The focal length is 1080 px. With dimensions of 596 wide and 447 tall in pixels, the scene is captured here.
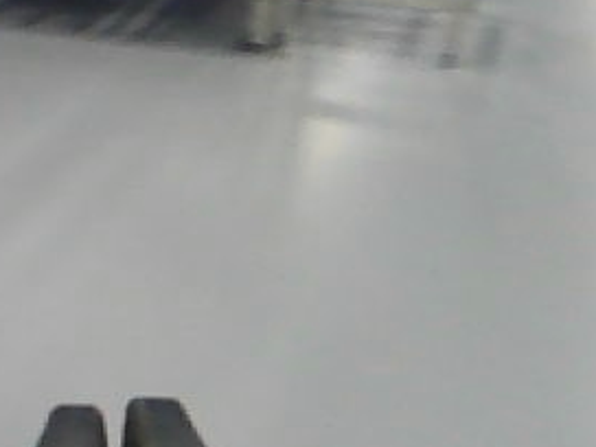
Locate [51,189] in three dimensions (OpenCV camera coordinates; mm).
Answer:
(-507, -70, 2208)

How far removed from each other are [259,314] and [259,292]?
6.8cm

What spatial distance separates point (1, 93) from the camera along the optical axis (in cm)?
265.7

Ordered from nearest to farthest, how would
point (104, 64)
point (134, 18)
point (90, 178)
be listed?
point (90, 178)
point (104, 64)
point (134, 18)

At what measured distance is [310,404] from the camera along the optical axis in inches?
65.43

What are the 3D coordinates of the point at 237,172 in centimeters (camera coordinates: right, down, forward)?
(-12.9, -11.2, 236.1)

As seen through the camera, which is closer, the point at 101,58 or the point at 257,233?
the point at 257,233

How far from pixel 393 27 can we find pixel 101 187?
1.389 metres

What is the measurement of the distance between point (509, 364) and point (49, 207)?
927 mm

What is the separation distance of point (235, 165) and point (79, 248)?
0.508 m

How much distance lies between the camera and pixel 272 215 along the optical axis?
2194mm

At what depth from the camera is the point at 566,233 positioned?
2236mm

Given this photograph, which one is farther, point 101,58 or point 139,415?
point 101,58

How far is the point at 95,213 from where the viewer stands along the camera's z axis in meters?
2.136

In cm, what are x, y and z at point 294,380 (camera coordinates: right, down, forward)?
(-0.6, 24.3, 171.0)

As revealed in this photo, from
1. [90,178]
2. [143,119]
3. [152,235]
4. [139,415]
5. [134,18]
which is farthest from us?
[134,18]

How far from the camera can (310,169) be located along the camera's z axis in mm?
2403

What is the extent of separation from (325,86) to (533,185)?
0.660 meters

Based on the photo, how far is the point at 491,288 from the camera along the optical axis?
6.636 feet

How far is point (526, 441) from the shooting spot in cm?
164.6

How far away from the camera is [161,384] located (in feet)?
5.460

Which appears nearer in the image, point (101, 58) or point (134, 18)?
point (101, 58)

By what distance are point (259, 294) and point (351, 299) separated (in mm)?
160
